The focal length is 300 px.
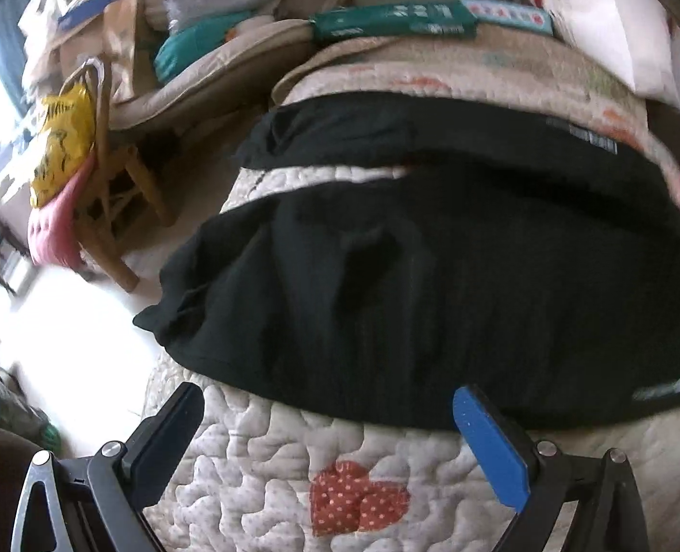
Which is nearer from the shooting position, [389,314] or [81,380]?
[389,314]

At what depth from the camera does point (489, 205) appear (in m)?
0.188

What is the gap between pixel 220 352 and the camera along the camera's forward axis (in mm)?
153

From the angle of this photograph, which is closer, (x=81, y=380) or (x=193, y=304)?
(x=193, y=304)

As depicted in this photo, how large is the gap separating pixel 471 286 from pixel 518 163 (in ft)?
0.417

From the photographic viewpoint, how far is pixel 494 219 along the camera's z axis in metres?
0.180

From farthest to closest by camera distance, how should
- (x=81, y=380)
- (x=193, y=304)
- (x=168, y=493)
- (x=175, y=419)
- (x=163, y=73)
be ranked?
(x=81, y=380)
(x=163, y=73)
(x=193, y=304)
(x=168, y=493)
(x=175, y=419)

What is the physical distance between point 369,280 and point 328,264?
0.027 metres

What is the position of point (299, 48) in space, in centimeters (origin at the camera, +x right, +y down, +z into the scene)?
(-7.1, -43.8, 43.8)

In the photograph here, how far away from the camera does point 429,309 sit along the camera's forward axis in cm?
14.9

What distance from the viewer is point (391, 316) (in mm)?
150

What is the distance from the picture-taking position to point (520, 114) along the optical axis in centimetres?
25.9

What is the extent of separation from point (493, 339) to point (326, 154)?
7.74 inches

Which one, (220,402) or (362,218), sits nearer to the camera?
(220,402)

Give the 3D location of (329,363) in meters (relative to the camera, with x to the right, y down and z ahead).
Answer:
(-0.005, 0.043, 0.140)

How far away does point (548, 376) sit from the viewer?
0.374 ft

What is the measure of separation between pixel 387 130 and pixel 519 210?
144 mm

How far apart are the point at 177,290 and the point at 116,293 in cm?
71.2

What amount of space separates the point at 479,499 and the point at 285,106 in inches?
16.27

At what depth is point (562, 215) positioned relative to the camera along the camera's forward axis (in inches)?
6.88

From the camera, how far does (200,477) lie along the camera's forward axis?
11.4 centimetres

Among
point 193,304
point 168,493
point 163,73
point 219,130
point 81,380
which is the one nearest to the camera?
point 168,493

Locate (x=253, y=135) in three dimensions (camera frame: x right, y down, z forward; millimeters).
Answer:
(-97, -163, 303)
